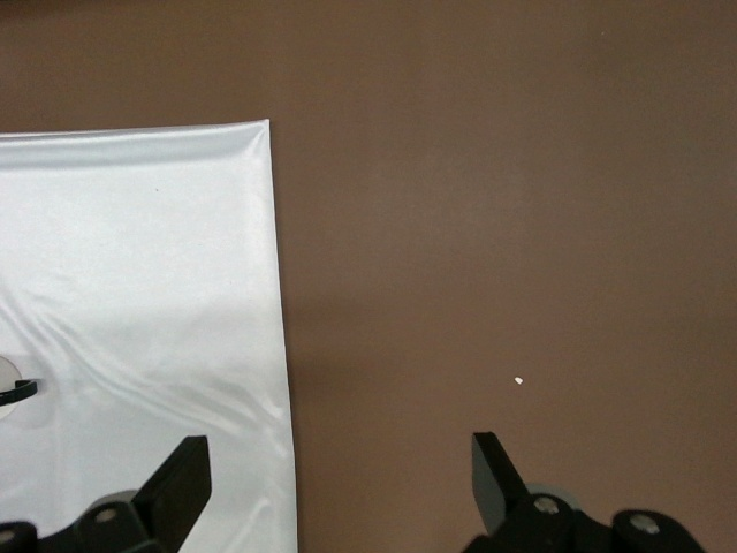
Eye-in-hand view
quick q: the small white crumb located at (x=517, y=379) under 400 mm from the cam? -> no
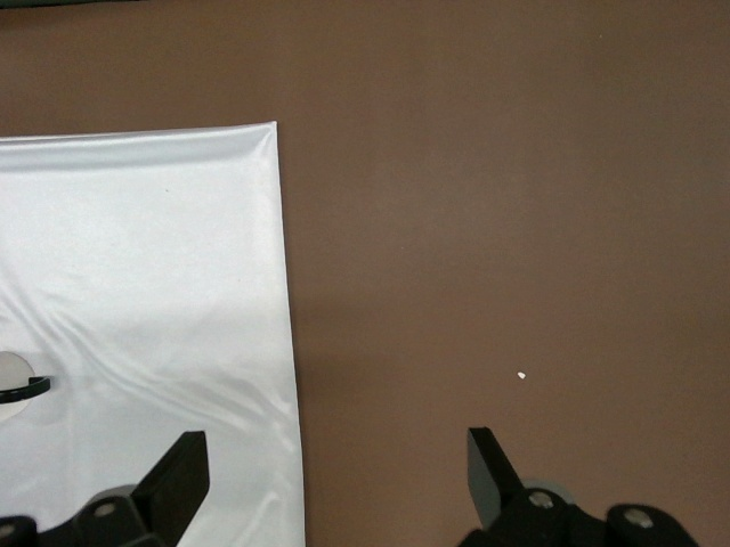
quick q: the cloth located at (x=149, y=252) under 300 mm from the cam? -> no
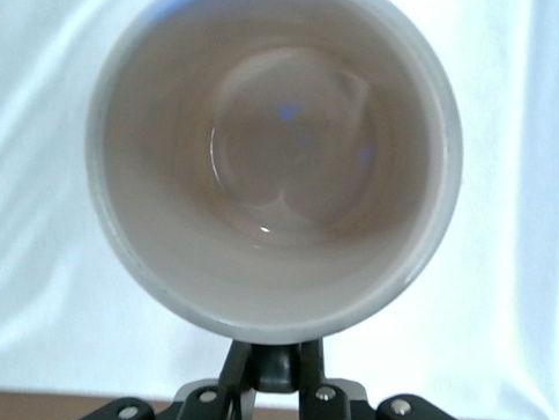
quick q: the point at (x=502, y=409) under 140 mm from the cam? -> no
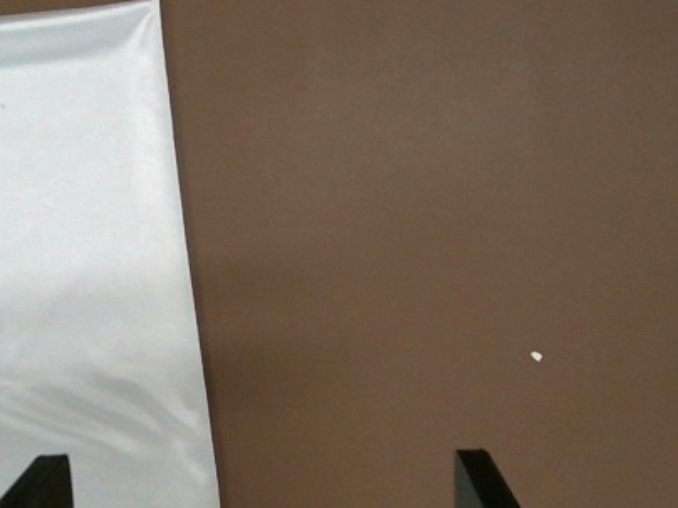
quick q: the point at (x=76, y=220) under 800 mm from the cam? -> yes
